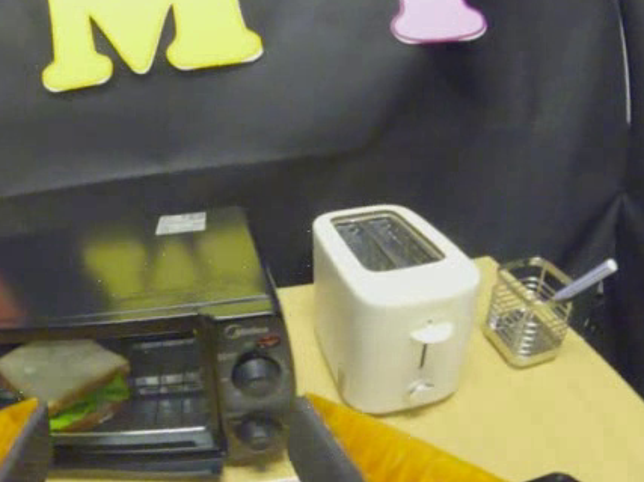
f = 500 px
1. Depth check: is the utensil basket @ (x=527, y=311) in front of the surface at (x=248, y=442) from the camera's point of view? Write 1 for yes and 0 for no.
0
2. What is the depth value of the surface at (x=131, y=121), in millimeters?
The depth is 673 mm.
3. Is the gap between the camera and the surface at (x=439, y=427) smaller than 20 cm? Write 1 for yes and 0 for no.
0
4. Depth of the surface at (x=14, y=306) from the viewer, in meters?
The camera is 0.331 m from the surface at (x=14, y=306).
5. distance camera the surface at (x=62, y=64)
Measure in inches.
Its depth is about 24.4 in.
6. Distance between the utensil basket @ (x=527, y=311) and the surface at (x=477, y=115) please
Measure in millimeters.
Looks like 414 mm.
